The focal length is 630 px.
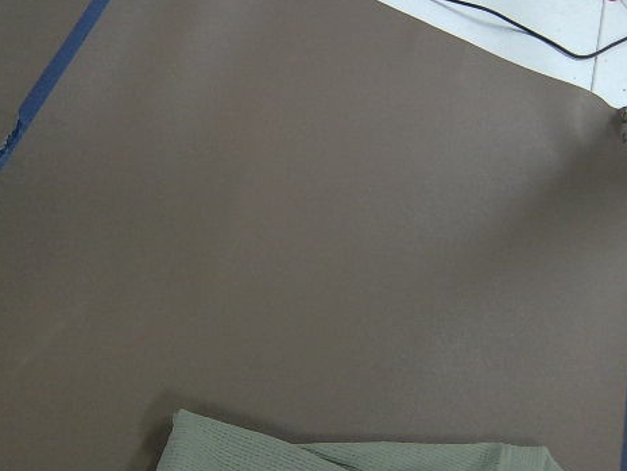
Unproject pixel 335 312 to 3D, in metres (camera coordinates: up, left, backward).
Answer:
(-0.043, -0.012, -0.356)

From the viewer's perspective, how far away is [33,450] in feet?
0.94

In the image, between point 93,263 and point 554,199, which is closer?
point 93,263

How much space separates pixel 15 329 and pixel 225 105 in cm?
17.8

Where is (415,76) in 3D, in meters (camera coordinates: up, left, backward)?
(0.111, -0.071, -0.439)

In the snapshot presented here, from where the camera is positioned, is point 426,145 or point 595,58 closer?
point 426,145

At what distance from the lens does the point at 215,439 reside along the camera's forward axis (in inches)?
12.22

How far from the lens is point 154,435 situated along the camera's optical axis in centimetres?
30.5

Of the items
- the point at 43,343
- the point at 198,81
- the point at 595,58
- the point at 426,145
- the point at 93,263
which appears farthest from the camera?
the point at 595,58

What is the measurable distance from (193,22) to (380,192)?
164mm

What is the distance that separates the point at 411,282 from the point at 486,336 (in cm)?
5.4

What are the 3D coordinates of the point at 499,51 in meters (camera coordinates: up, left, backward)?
(0.180, -0.182, -0.623)

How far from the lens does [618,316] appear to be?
16.10 inches

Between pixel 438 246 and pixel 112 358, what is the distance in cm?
20.3

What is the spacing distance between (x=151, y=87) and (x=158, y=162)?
0.170 ft

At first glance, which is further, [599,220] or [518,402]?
[599,220]

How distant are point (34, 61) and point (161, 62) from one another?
0.07m

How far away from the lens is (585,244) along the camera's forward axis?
1.389 feet

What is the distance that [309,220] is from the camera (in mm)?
374

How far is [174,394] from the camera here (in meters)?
0.31

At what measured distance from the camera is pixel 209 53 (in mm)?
399

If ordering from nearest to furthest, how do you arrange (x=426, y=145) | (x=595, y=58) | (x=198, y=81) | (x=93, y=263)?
(x=93, y=263) < (x=198, y=81) < (x=426, y=145) < (x=595, y=58)

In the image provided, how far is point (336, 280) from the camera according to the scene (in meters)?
0.36
